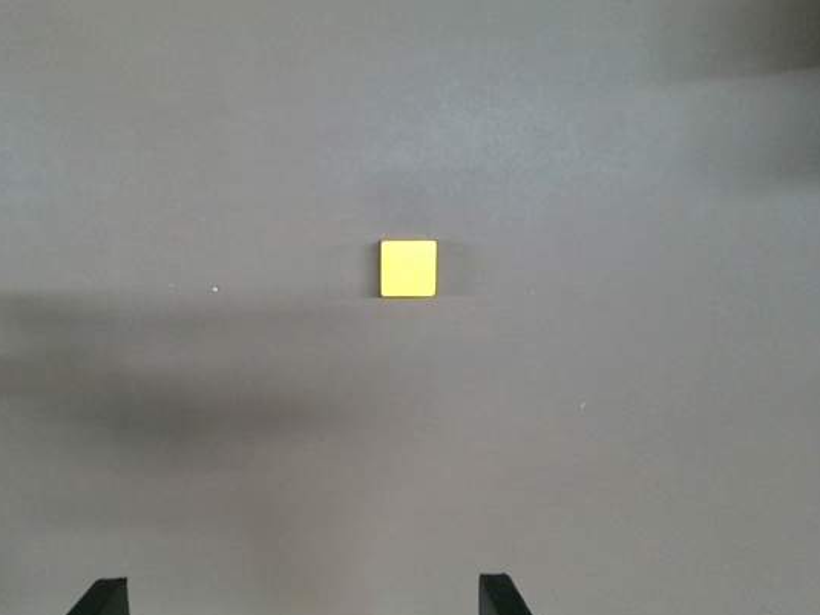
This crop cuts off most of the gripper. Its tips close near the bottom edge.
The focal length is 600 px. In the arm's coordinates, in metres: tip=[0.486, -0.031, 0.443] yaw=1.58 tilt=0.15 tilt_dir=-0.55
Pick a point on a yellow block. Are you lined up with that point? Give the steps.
Yellow block: at (408, 267)
Spot straight below the gripper: (364, 322)
Error right in the image ≈ 0.042 m
Error up in the image ≈ 0.058 m
Image right, in the arm's axes = (cos(yaw), sin(yaw)) = (cos(1.58), sin(1.58)) = (-0.009, 1.000)
Image up, in the arm's axes = (-sin(yaw), cos(yaw)) = (-1.000, -0.009)
Move = error right · image right + error up · image up = 0.042 · (-0.009, 1.000) + 0.058 · (-1.000, -0.009) = (-0.058, 0.041) m
Target = tip + move = (0.486, -0.031) + (-0.058, 0.041) = (0.428, 0.010) m
Distance to move = √((-0.058)² + 0.041²) = 0.071 m
Lined up (within 0.02 m)? 0.071 ≥ 0.02, so no
